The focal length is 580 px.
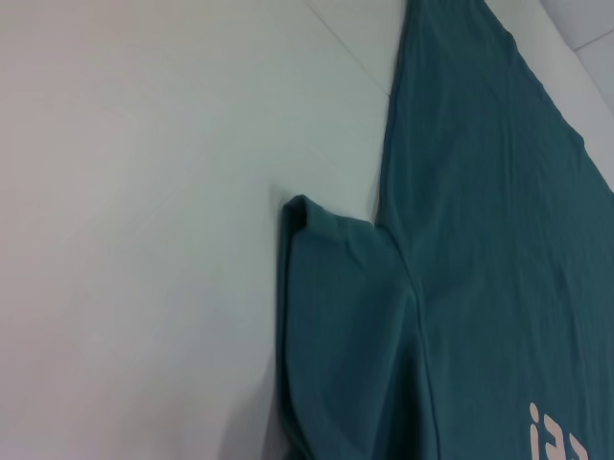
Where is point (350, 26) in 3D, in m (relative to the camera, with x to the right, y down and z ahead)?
(0.034, -0.142, 0.402)

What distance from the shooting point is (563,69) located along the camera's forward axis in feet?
2.838

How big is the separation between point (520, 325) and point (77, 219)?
1.131 feet

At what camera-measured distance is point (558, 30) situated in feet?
3.093

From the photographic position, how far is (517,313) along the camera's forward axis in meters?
0.440

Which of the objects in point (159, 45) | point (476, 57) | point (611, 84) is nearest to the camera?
point (159, 45)

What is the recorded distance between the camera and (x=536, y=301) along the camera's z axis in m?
0.478

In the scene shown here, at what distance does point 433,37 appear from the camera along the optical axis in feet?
1.618

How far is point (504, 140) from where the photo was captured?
55.5 centimetres

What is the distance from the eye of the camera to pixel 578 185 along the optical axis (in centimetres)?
69.8

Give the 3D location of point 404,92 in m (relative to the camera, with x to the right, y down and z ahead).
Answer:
(0.075, -0.102, 0.423)

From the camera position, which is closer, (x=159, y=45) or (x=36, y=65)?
(x=36, y=65)

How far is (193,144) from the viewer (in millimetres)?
248

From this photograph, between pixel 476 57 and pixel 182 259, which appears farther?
pixel 476 57

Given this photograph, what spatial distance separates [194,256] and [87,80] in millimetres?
76

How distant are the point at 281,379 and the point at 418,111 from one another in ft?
0.849

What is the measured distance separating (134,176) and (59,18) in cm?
6.4

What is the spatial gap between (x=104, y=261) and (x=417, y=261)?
8.03 inches

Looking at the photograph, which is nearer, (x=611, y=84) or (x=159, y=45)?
(x=159, y=45)

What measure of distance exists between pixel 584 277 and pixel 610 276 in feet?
0.329

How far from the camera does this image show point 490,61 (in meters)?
0.594

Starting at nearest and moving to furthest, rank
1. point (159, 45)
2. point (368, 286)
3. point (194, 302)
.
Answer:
point (194, 302), point (159, 45), point (368, 286)

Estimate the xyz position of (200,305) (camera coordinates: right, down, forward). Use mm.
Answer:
(-38, 27, 222)
